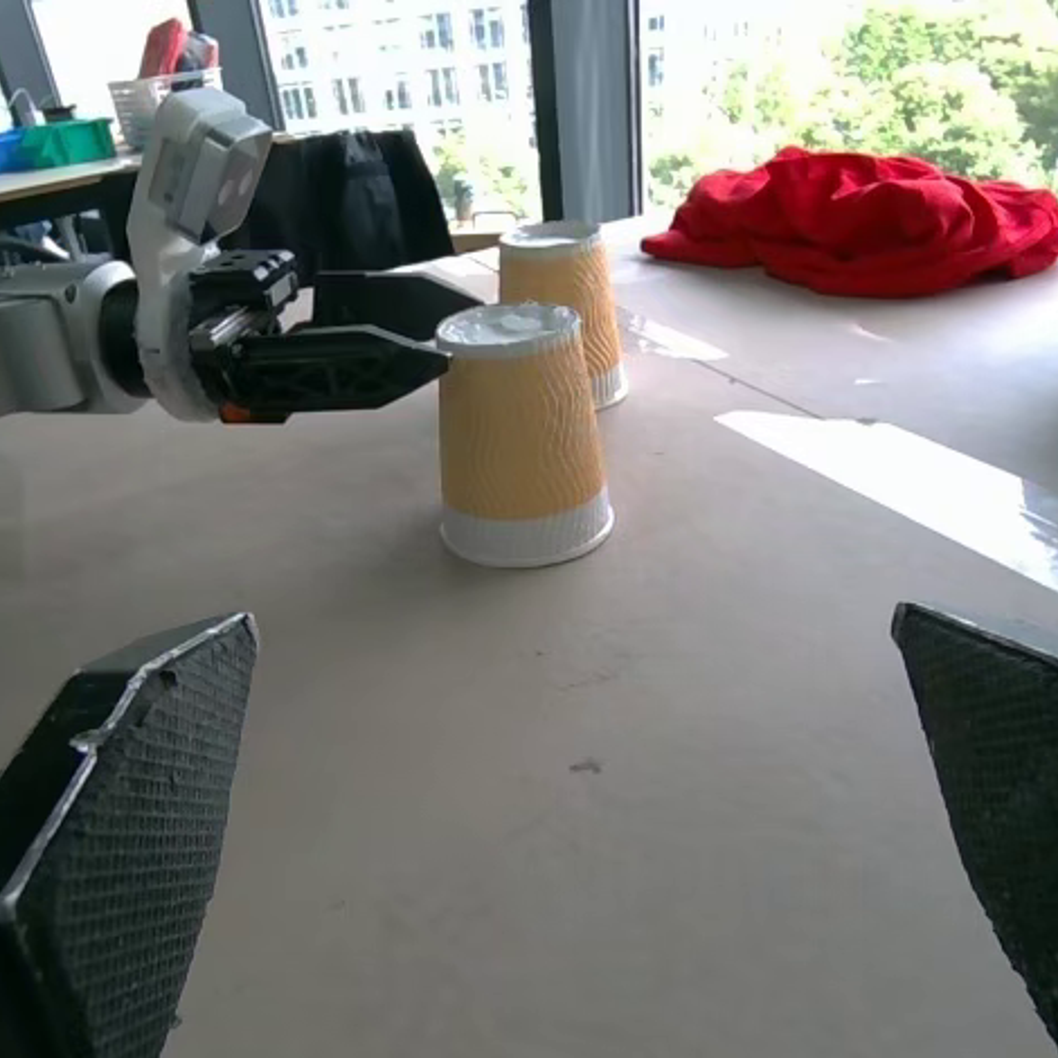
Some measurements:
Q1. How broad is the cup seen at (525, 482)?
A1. roughly 60 millimeters

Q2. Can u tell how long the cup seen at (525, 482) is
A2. roughly 100 millimeters

